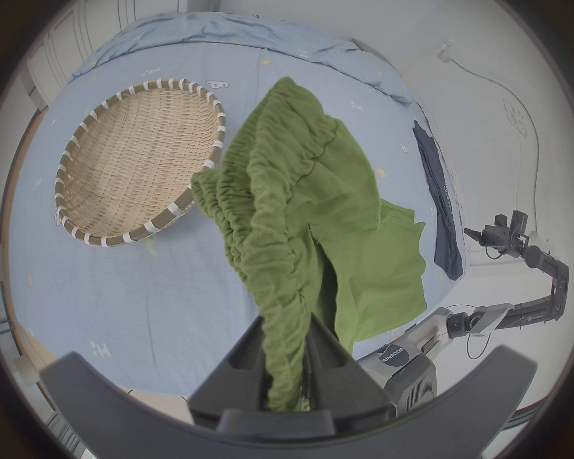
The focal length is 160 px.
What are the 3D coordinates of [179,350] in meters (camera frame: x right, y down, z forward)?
(-0.159, 0.179, 0.163)

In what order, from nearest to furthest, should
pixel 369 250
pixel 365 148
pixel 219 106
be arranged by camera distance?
pixel 219 106, pixel 369 250, pixel 365 148

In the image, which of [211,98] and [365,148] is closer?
[211,98]

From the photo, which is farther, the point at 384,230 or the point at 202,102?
the point at 384,230

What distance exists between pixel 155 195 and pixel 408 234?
0.521 meters

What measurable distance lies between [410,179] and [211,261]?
0.582 meters

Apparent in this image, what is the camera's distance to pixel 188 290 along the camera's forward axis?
0.185 m

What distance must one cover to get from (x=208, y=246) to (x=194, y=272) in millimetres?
42

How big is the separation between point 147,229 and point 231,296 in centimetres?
13.8

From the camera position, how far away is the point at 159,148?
0.630ft

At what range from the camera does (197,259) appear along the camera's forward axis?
0.644 ft

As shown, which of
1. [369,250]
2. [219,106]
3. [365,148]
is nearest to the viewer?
[219,106]

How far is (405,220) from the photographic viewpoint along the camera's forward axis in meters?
0.326

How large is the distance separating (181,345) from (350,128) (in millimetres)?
570

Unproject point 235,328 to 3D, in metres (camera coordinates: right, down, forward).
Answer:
(-0.075, 0.143, 0.195)

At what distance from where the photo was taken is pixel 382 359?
24.5cm

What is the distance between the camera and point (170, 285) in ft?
0.584

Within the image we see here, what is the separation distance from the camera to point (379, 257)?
27.9 cm

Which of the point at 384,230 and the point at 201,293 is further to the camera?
the point at 384,230

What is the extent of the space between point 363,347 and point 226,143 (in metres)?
0.476

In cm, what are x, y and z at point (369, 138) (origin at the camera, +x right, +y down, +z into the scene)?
(23.3, -25.7, 36.5)

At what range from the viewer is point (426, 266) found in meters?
0.366

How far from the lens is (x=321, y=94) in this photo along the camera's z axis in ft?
1.113
